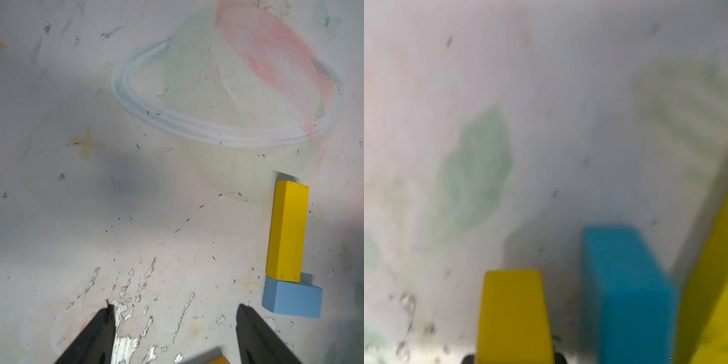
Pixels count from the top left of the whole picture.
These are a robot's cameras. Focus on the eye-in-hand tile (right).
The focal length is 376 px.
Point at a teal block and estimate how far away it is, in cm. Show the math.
Location: (628, 328)
Endpoints: (595, 351), (672, 351)
Size in the image = 672 − 595 = 77 px
Actual size ≈ 1.5 cm
Depth = focal length × actual size ÷ size in the image = 376 × 1.5 ÷ 77 = 7.3 cm
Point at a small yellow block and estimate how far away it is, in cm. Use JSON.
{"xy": [514, 312], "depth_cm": 8.1}
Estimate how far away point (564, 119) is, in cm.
9.4
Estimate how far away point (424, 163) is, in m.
0.099
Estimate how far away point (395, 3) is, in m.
0.090
